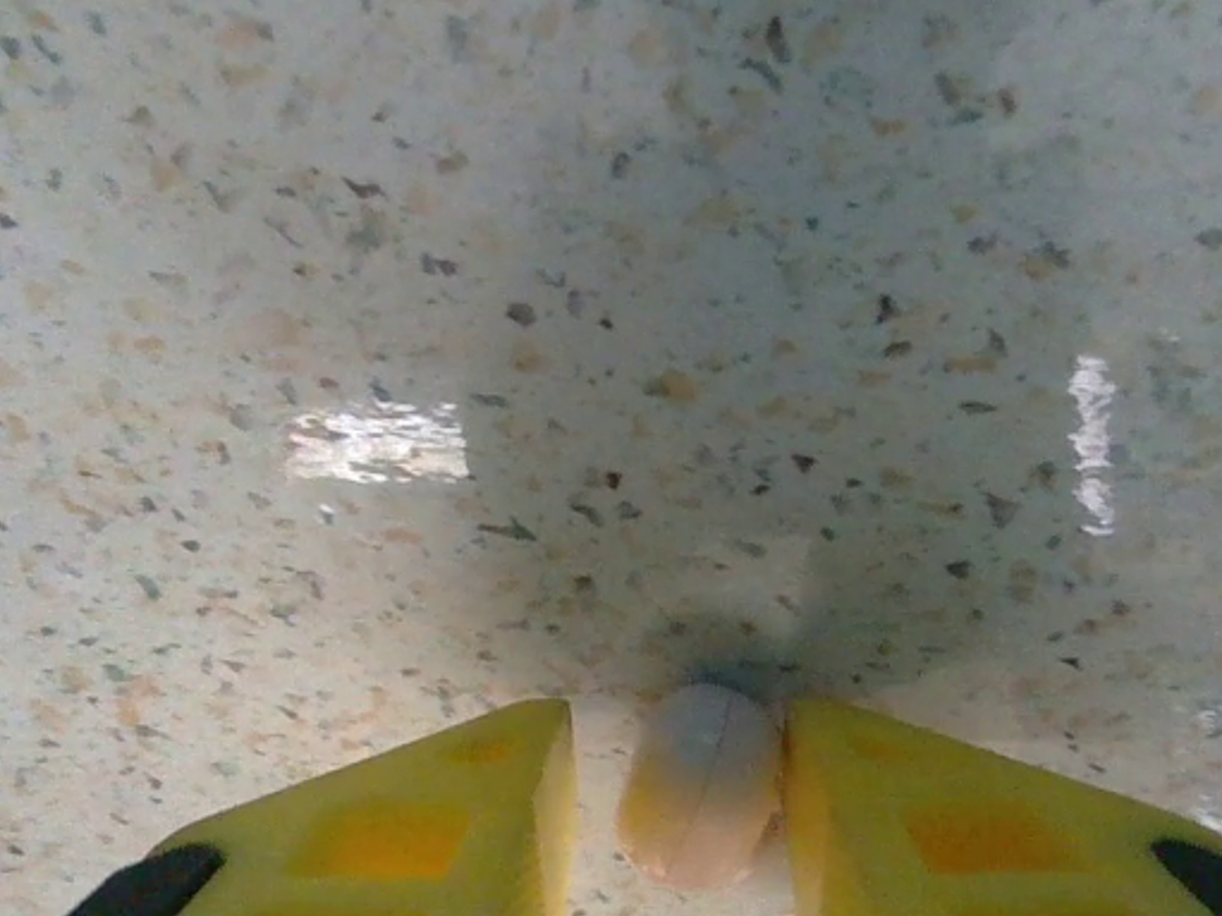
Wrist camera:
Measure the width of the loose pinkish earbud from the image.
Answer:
15 mm
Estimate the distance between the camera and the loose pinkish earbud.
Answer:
88 mm
